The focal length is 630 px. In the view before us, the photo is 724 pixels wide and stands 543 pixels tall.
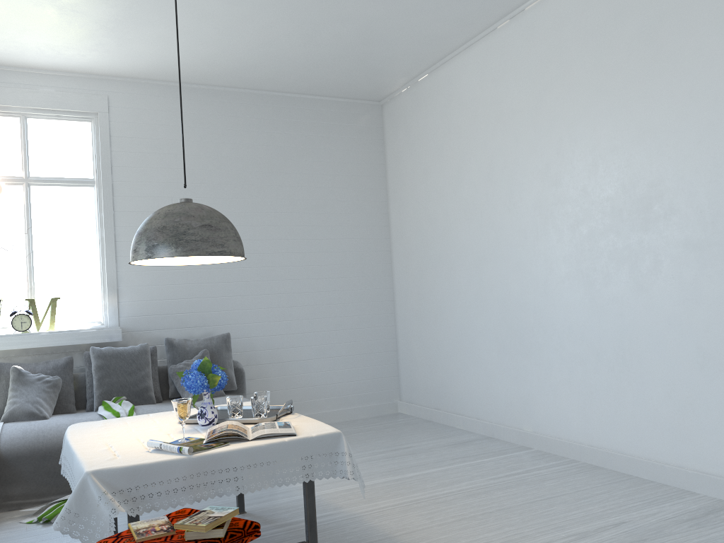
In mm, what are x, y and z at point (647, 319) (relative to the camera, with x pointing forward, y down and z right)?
(4232, 250, 1926)

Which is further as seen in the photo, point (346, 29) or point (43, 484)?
point (346, 29)

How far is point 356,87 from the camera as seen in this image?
690 cm

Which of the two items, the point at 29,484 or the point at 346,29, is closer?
the point at 29,484

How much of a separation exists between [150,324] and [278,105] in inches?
108

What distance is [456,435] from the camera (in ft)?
19.5

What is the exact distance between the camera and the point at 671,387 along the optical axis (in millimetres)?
4084

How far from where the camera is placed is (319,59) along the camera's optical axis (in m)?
6.04

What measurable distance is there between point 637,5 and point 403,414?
15.4ft

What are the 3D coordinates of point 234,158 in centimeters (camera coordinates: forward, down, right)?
(667, -132, -136)

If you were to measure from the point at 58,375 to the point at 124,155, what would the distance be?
2220mm

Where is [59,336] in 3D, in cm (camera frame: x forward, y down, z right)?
(559, 48, -270)

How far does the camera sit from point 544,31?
4.99 metres

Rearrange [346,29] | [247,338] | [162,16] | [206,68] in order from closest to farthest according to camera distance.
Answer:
[162,16] → [346,29] → [206,68] → [247,338]

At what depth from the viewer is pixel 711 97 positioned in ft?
12.3

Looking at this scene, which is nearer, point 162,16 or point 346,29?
point 162,16

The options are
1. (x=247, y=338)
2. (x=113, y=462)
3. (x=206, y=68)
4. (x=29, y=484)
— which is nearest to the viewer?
(x=113, y=462)

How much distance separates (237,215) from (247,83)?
1.38 metres

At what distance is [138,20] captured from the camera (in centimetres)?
503

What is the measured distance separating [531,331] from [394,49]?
2918 millimetres

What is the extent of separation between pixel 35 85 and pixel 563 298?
16.8ft

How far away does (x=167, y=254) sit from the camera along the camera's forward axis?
3.02 metres

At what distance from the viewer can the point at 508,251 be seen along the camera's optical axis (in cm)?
549
